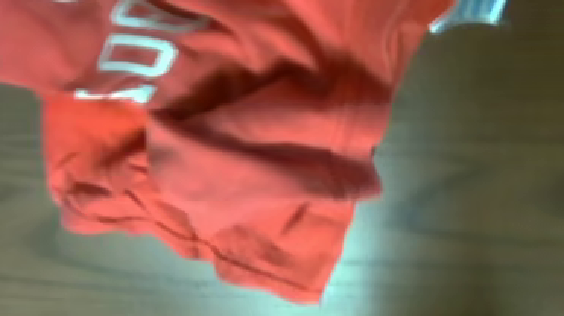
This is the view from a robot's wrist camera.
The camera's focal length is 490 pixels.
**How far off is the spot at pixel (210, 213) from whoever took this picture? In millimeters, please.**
230 millimetres

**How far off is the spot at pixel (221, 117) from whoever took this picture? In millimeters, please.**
217 millimetres

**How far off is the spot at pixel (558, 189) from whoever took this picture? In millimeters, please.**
284 millimetres

